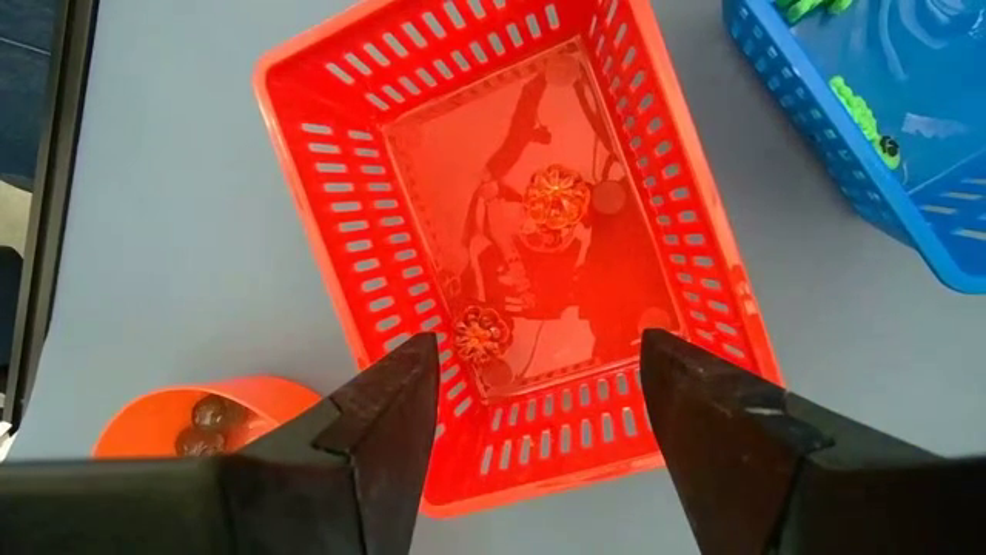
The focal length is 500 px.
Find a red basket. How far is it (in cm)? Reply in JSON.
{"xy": [433, 97], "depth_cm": 19.5}
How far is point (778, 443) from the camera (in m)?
0.062
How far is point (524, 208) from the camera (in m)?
0.194
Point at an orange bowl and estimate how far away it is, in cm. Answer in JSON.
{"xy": [145, 426], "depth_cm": 20.9}
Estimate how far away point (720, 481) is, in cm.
7.6
